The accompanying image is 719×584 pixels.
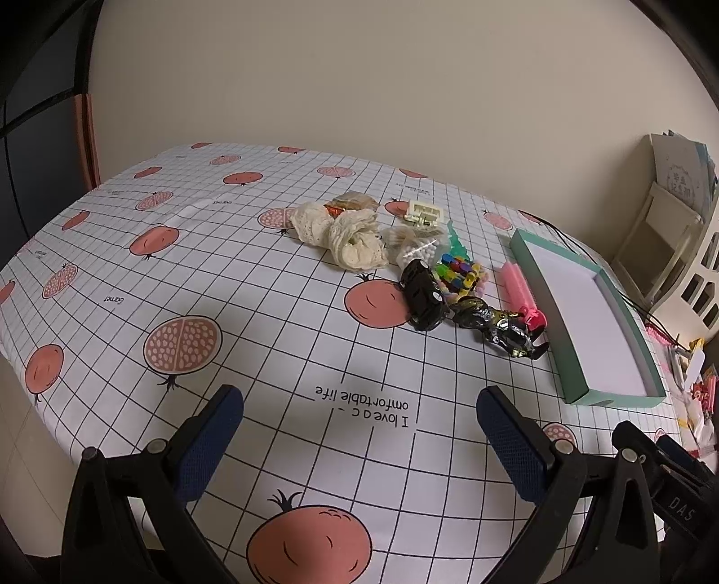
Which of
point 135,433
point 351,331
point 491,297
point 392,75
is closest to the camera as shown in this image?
point 135,433

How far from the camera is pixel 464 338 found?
24.0 cm

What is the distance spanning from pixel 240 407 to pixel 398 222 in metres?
0.335

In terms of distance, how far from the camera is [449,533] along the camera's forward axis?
12.5cm

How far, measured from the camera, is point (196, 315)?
0.689ft

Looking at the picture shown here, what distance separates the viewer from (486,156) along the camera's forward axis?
1.690 ft

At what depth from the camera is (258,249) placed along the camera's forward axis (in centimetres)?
28.4

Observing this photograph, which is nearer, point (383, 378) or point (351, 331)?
point (383, 378)

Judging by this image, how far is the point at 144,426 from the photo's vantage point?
0.136 metres

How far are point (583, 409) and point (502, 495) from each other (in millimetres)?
141

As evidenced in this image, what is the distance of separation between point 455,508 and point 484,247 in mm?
342

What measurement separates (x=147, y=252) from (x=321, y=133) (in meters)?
0.504

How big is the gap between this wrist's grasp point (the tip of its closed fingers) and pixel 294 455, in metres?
0.071

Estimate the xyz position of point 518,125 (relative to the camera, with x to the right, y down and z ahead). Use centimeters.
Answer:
(36.2, -41.6, 44.3)

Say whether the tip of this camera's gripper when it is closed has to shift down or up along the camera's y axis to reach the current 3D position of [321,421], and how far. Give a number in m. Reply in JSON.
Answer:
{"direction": "down", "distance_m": 0.039}

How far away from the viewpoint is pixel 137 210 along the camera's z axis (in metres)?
0.319

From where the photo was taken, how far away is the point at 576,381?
0.637ft

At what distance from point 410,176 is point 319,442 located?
53.6 cm

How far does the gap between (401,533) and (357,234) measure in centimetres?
26.1

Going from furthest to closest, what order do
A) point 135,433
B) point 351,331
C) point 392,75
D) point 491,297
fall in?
1. point 392,75
2. point 491,297
3. point 351,331
4. point 135,433

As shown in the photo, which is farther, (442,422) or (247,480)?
(442,422)

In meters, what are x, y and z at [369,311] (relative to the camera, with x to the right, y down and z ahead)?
(0.010, 0.002, 0.245)

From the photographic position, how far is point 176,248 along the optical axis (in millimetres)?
267

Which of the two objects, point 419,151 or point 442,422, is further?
point 419,151

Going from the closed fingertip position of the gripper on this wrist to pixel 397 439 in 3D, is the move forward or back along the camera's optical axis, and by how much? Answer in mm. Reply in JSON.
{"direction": "forward", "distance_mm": 38}

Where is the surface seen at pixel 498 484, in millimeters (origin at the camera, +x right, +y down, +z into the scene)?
(99, 125, 149)

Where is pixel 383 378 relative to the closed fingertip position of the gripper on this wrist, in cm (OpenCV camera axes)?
(1.9, 1.6, 7.0)
